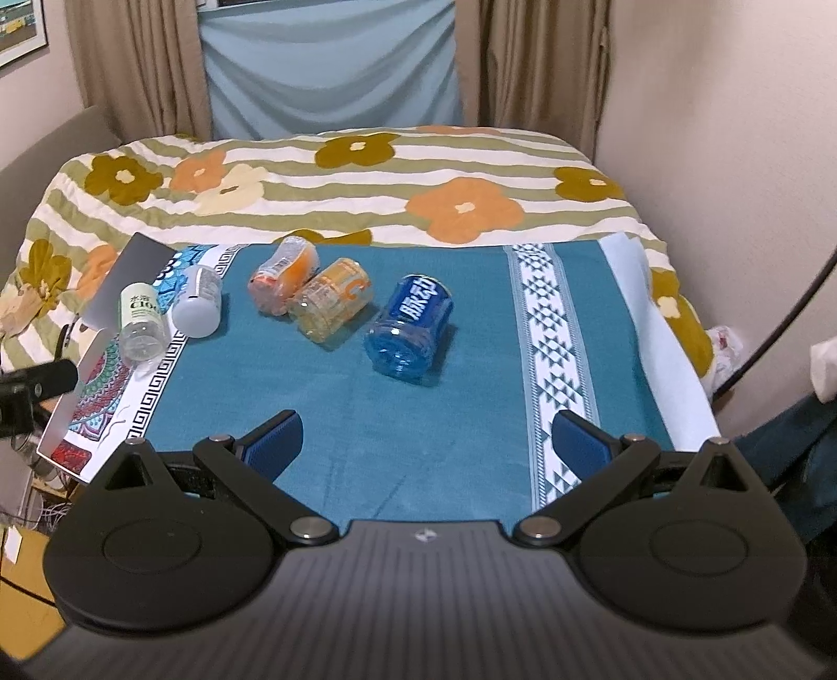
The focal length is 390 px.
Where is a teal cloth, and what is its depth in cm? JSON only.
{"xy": [471, 377], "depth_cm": 37.0}
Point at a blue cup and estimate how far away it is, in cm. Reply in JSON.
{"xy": [411, 327], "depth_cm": 33.7}
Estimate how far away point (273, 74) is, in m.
1.299
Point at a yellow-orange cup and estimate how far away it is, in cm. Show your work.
Pixel: (332, 301)
Opposite edges: (299, 330), (363, 269)
Size in the image = √((363 − 299)² + (330 − 269)²) = 88 px
True size ≈ 9.3 cm
Depth = focal length × true size / size in the image = 390 × 9.3 / 88 = 41.2 cm
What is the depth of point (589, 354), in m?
0.383
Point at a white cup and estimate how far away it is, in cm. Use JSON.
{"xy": [198, 301], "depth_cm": 37.6}
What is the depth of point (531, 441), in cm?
32.1
